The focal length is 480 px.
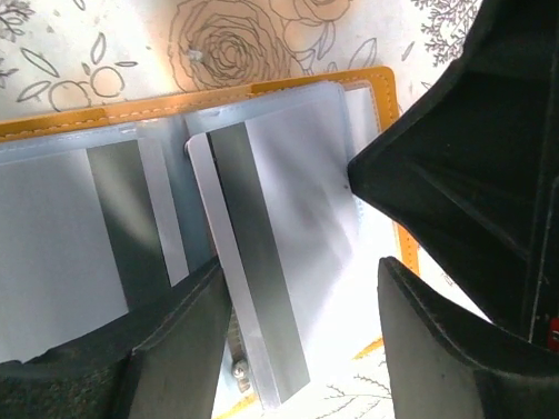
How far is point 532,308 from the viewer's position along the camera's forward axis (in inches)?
3.43

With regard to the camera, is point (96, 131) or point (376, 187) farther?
point (376, 187)

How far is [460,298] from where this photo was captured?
0.21 metres

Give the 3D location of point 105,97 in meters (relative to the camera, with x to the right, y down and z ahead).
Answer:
(-0.047, -0.030, 0.132)

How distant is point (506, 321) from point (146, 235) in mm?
95

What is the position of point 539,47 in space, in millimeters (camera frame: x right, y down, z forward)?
(45, -28, 78)

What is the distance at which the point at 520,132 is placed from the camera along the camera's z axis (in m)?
0.10

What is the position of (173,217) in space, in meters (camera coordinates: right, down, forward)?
(-0.029, 0.002, 0.137)

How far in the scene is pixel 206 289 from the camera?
0.11m

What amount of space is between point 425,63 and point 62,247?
5.58 inches

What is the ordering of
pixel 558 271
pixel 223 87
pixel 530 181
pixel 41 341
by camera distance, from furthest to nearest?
pixel 223 87 → pixel 41 341 → pixel 530 181 → pixel 558 271

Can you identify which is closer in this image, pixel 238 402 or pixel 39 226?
pixel 39 226

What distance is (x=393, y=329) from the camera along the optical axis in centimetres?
11.2

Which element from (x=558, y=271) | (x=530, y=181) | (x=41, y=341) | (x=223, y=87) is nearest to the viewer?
(x=558, y=271)

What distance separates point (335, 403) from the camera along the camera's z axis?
0.19 metres

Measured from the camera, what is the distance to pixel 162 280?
13.7 centimetres

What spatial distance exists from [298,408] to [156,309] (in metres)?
0.10

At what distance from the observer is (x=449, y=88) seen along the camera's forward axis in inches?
3.92

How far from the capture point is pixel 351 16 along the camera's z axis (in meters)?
0.16

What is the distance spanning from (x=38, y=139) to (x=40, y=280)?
0.114 ft

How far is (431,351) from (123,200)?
0.09 metres

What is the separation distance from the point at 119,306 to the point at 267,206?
4.9 centimetres
